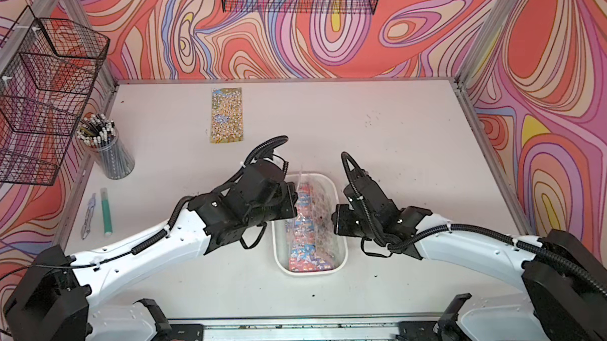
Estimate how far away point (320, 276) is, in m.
0.82
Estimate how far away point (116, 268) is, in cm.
45.3
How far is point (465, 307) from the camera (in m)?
0.65
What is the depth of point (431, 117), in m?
1.13
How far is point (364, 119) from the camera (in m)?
1.13
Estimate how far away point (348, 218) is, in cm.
78.4
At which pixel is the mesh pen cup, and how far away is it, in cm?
(117, 166), 96.0 cm
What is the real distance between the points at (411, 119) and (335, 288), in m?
0.56
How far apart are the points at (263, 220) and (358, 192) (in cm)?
18.1
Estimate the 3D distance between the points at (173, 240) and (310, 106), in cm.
73.0
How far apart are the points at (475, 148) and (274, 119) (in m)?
0.59
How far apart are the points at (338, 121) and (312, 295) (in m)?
0.50
